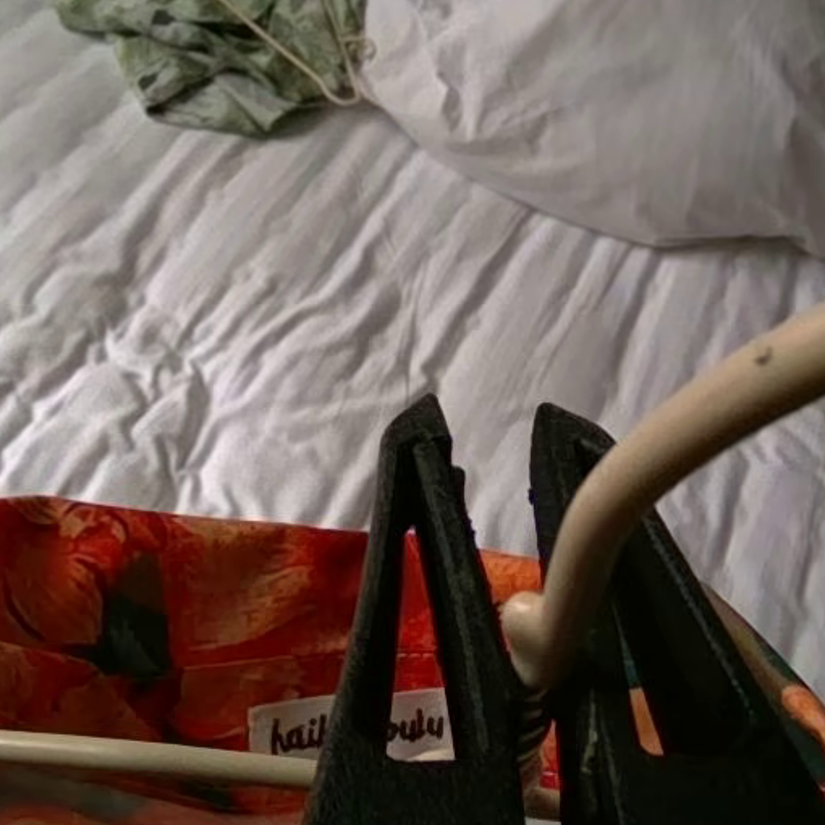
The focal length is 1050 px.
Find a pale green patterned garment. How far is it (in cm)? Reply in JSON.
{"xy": [215, 78], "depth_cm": 96.2}
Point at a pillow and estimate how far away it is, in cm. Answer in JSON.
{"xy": [689, 62], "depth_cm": 86.6}
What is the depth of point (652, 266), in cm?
95.4
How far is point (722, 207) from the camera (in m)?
0.931
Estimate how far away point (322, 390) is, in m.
0.806
